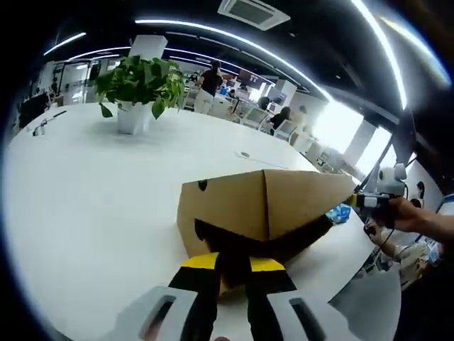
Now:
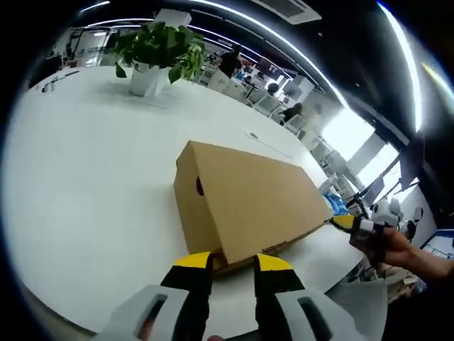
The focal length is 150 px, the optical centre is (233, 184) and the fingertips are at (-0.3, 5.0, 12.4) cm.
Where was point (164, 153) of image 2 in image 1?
[162, 191]
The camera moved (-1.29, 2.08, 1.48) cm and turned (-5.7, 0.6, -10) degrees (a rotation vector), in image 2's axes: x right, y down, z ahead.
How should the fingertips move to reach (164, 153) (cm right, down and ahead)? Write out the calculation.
Match in image 1: (162, 191)
Lens distortion: too large to triangulate
Depth by eye ~ 27.9 cm
Right of the camera ~ -14.1 cm
Down from the camera ~ -6.4 cm
Offset = (right, down, depth) - fingertips = (-14.1, -6.4, 27.9) - (-0.3, 5.0, 12.4) = (-13.8, -11.4, 15.5) cm
Between the fingers? no
